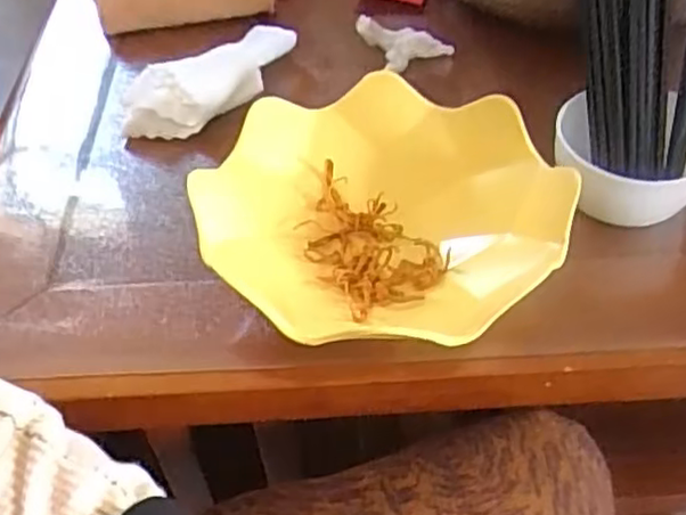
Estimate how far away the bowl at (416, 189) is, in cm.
43.2
